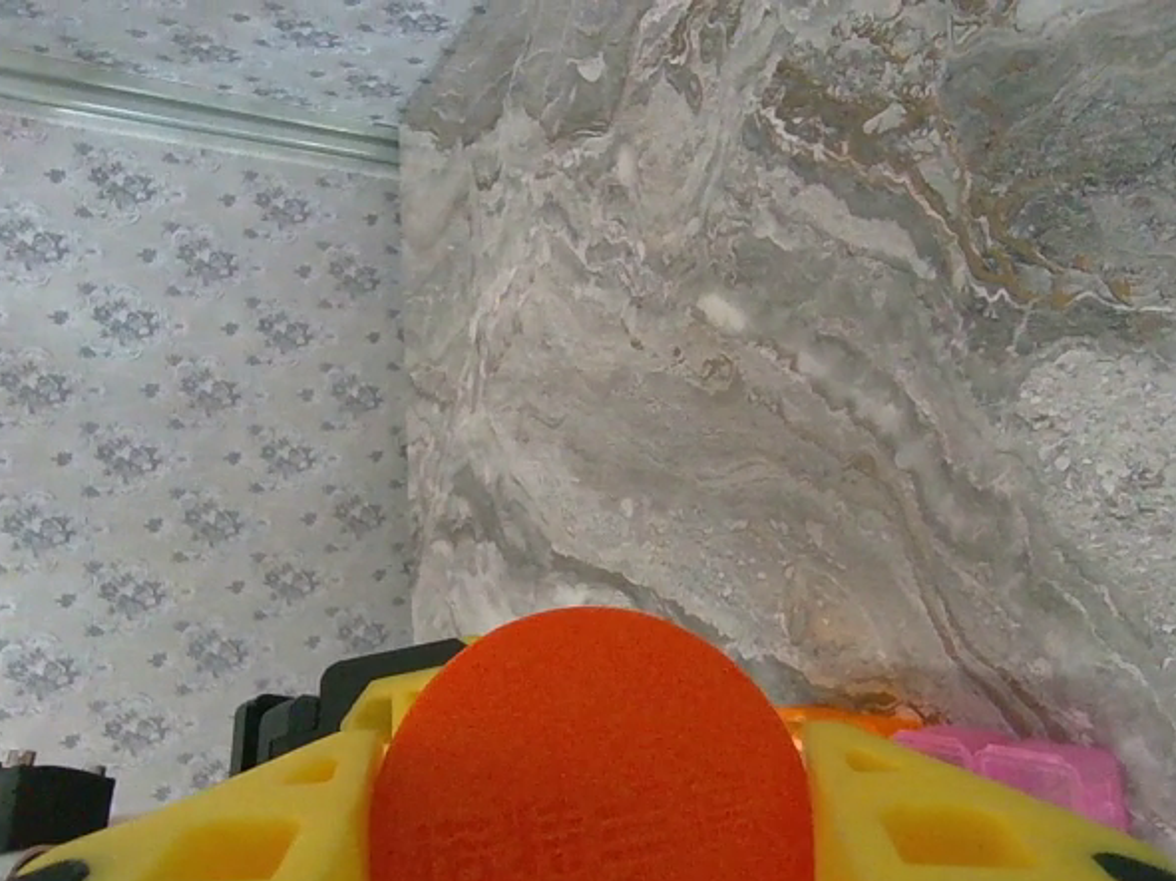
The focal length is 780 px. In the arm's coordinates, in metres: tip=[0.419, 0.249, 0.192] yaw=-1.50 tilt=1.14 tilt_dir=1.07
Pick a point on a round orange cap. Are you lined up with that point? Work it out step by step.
Round orange cap: at (591, 786)
Going straight down, the gripper lands: right of the image
Error right in the image ~ 0.016 m (measured in the arm's xy plane; from this camera angle, the point appears left of the landing spot)
Error up in the image ~ 0.004 m
Image right, in the arm's axes = (cos(yaw), sin(yaw)) = (cos(-1.50), sin(-1.50)) = (0.071, -0.997)
Image up, in the arm's axes = (-sin(yaw), cos(yaw)) = (0.997, 0.071)
Move = error right * image right + error up * image up = 0.016 * (0.071, -0.997) + 0.004 * (0.997, 0.071) = (0.005, -0.016) m
Goal = tip + move = (0.419, 0.249) + (0.005, -0.016) = (0.424, 0.233) m
Distance to move = sqrt(0.005**2 + (-0.016)**2) = 0.017 m
Lined up (within 0.02 m)? 0.017 < 0.02, so yes
